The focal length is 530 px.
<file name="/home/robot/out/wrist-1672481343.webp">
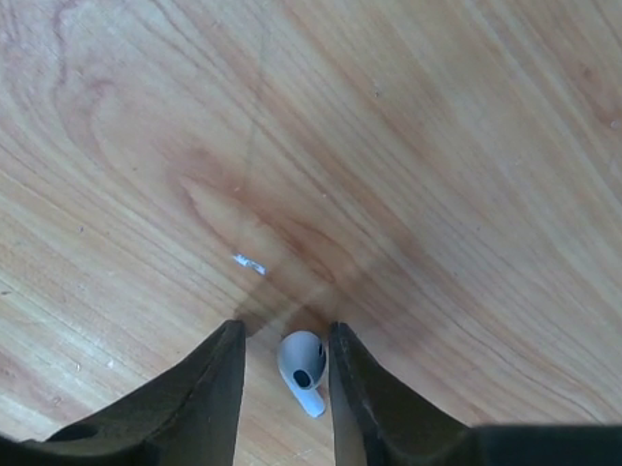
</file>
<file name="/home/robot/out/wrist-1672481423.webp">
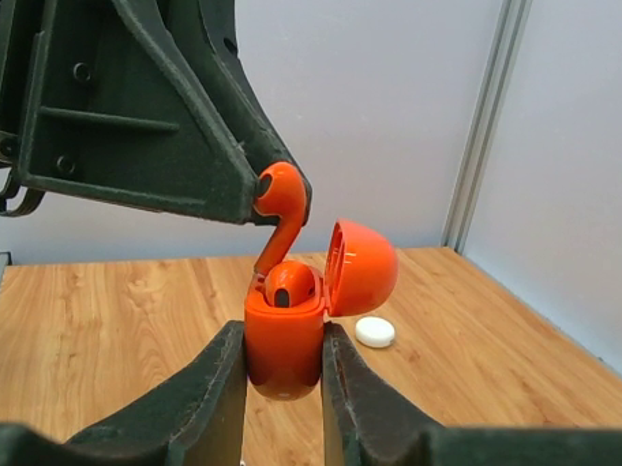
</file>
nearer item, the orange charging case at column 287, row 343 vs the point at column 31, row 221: orange charging case at column 287, row 343
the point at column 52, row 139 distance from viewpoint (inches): 6.6
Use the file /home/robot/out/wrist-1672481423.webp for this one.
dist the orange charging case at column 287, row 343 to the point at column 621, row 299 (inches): 26.9
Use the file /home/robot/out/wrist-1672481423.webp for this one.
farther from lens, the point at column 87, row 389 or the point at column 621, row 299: point at column 621, row 299
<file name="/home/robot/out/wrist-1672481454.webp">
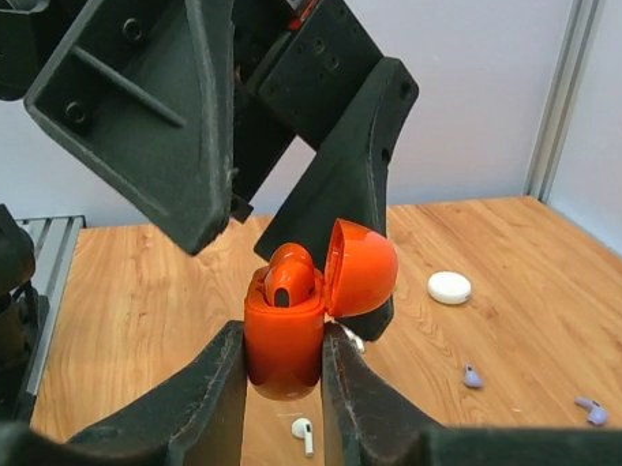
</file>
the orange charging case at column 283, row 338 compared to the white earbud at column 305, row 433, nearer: orange charging case
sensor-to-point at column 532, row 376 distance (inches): 19.6
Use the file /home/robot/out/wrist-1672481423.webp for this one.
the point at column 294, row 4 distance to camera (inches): 28.8
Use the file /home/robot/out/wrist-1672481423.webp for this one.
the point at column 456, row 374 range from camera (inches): 23.8
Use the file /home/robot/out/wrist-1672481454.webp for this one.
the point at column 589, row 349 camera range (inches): 21.2
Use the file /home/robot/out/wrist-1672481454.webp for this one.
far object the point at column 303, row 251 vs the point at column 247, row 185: point at column 247, row 185
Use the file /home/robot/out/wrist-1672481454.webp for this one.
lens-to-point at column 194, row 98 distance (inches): 5.4
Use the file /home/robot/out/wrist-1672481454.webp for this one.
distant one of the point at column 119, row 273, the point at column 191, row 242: point at column 119, row 273
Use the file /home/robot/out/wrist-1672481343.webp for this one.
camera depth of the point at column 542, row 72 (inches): 4.5
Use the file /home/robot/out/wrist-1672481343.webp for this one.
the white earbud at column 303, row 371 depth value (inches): 5.9
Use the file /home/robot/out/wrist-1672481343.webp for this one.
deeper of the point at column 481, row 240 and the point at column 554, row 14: point at column 481, row 240
